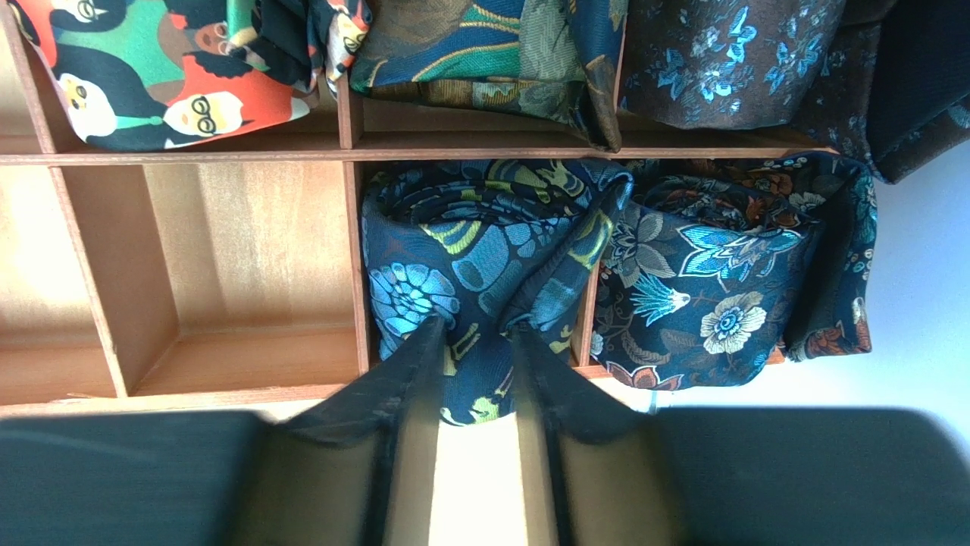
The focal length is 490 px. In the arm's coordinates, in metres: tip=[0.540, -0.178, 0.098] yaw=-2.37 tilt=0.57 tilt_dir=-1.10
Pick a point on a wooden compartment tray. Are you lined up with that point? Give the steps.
Wooden compartment tray: at (354, 244)
Going straight down, the gripper lands at: (476, 327)
Offset right in the image ≈ -0.036 m
Offset up in the image ≈ 0.022 m
Image right, in the arm's axes = (cos(yaw), sin(yaw)) = (cos(-2.37), sin(-2.37)) = (-0.717, -0.697)
Image up, in the arm's axes = (-sin(yaw), cos(yaw)) = (0.697, -0.717)
Move = offset right × image right + offset up × image up = -0.036 × (-0.717, -0.697) + 0.022 × (0.697, -0.717) = (0.041, 0.009) m
Goal = tip + move = (0.540, -0.178) + (0.041, 0.009) = (0.581, -0.169) m
Length of the move = √(0.041² + 0.009²) = 0.042 m
Lined up (within 0.02 m)? 0.042 ≥ 0.02, so no
